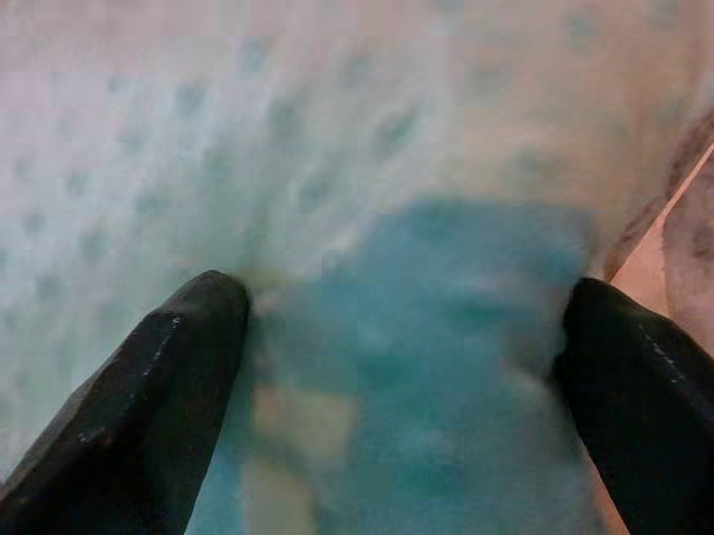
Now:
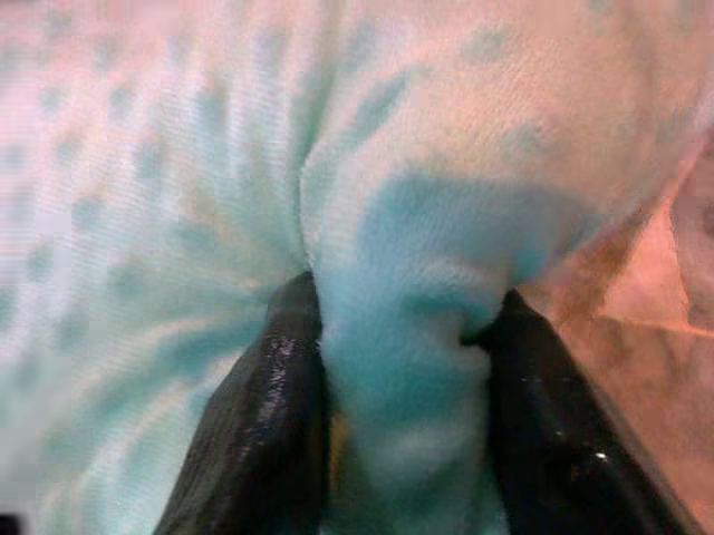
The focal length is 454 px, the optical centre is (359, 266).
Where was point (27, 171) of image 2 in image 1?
out of view
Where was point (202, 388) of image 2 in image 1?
hidden
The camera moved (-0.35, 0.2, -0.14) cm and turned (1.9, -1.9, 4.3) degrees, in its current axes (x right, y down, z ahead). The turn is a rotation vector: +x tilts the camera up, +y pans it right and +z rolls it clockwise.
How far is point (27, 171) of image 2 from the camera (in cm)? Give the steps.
In image 1: out of view, so can't triangulate
Depth by eye ≈ 11.1 cm
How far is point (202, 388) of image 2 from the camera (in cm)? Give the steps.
In image 1: hidden, so can't triangulate
Depth by eye ≈ 9.4 cm
